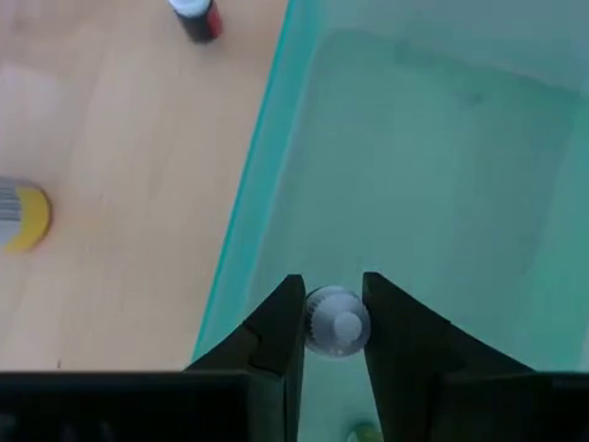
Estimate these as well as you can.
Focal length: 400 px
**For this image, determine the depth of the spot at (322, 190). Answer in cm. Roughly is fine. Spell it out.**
nineteen centimetres

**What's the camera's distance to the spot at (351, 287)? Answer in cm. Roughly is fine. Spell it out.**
eighteen centimetres

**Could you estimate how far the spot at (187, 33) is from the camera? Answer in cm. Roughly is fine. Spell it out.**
nineteen centimetres

